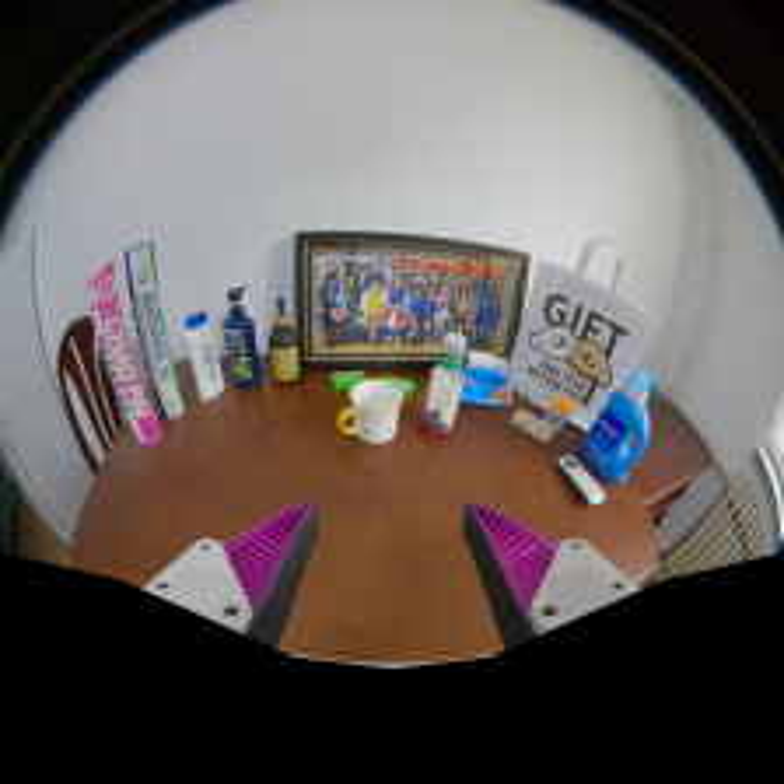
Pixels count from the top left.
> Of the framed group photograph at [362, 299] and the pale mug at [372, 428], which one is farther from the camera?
The framed group photograph.
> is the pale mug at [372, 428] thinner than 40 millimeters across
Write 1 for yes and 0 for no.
0
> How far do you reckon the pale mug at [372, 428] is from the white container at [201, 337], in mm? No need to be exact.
~412 millimeters.
